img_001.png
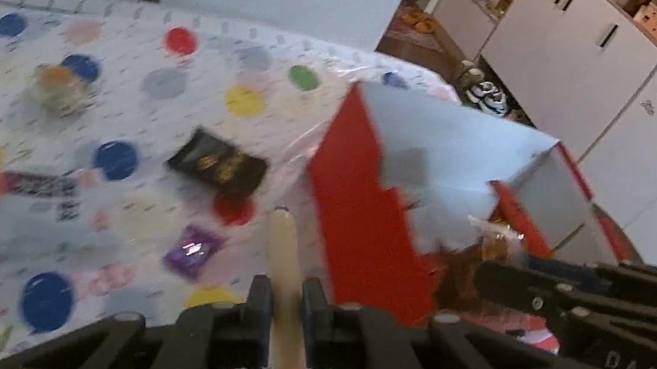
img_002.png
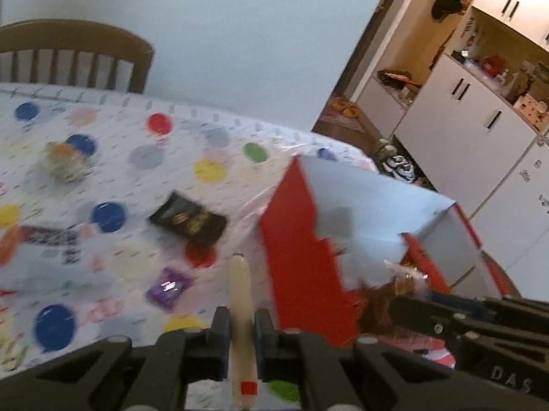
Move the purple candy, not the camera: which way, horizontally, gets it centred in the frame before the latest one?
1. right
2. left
1.
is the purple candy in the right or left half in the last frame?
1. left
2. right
1.
